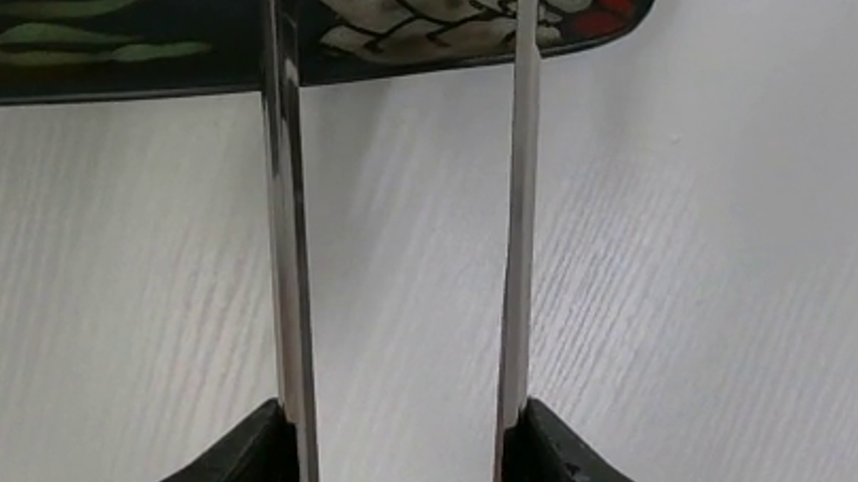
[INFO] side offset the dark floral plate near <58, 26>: Left by 80 millimetres.
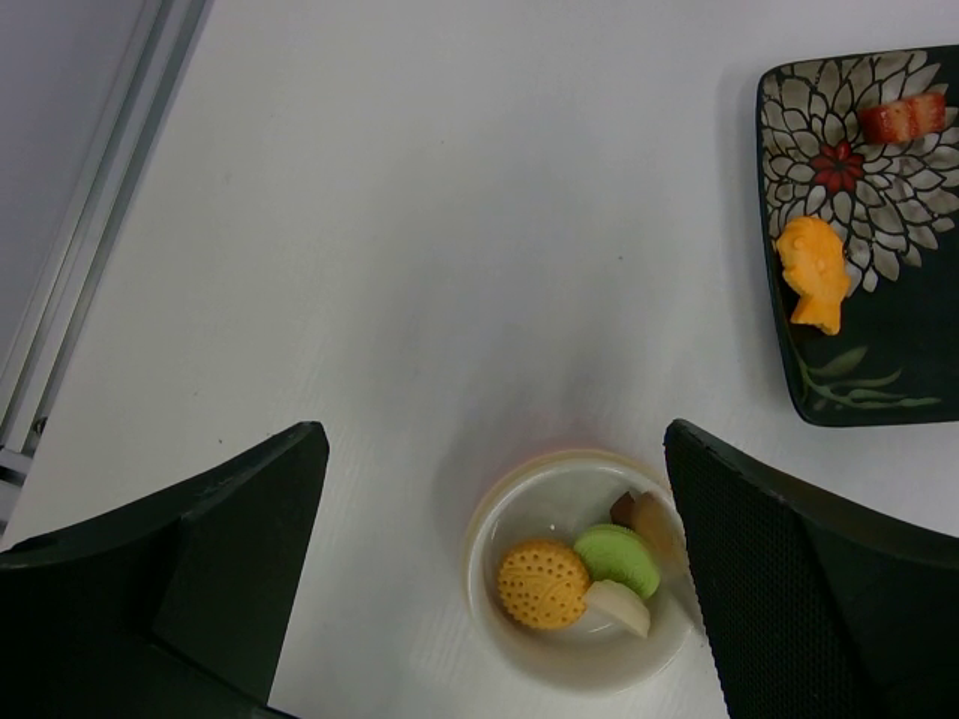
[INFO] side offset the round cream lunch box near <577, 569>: Right by 42 millimetres.
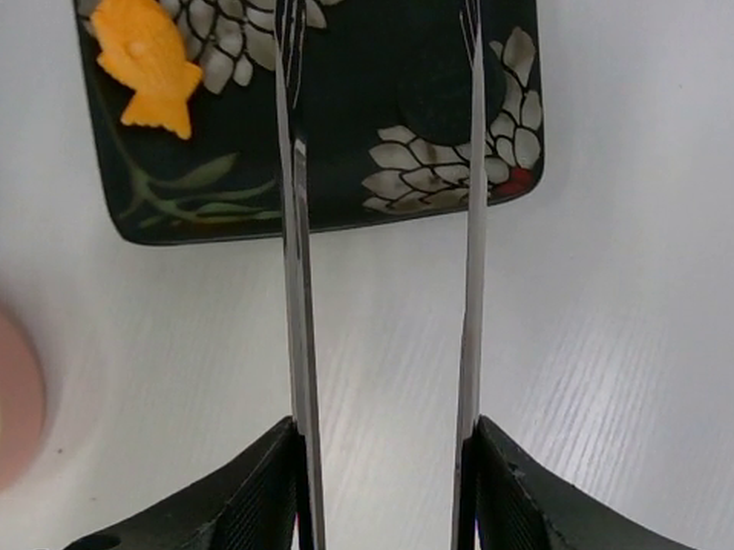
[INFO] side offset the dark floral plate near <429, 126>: Right by 18 millimetres.
